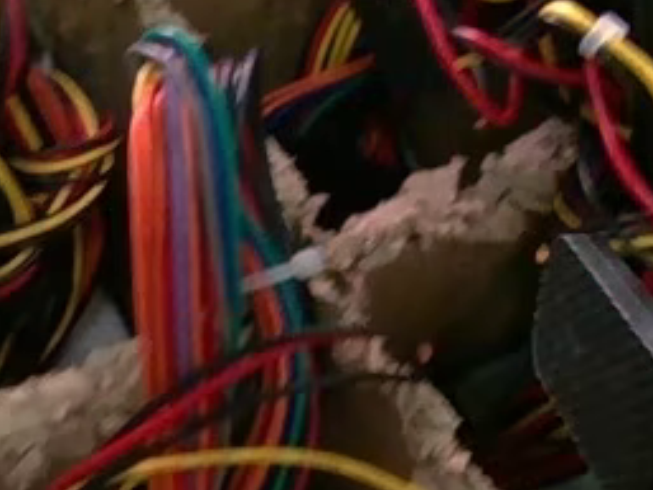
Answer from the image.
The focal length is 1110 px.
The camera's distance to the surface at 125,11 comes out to 226 millimeters.
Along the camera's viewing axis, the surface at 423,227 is 215 millimeters out.
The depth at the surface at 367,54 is 248 millimeters.
